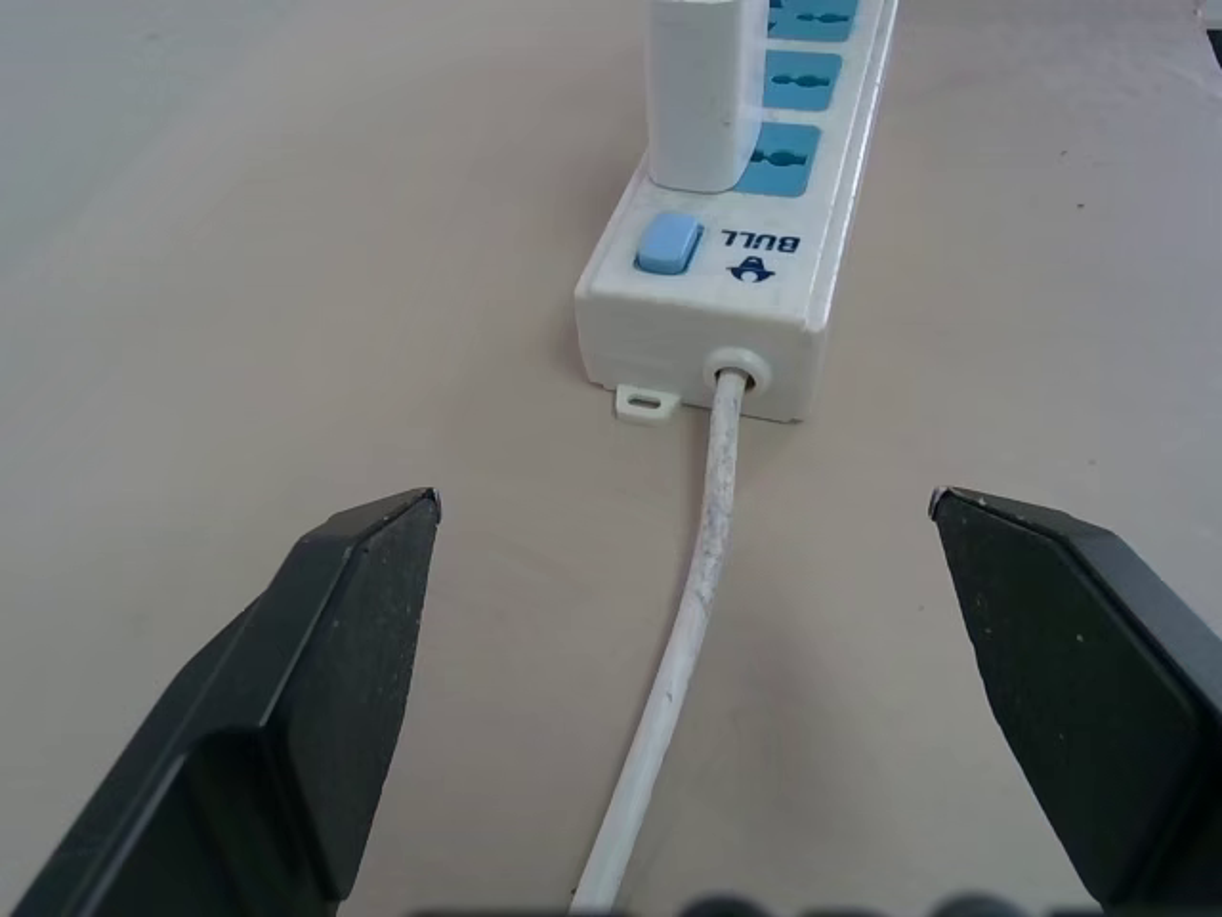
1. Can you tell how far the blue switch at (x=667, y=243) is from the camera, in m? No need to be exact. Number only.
0.17
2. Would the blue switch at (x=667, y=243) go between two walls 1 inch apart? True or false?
True
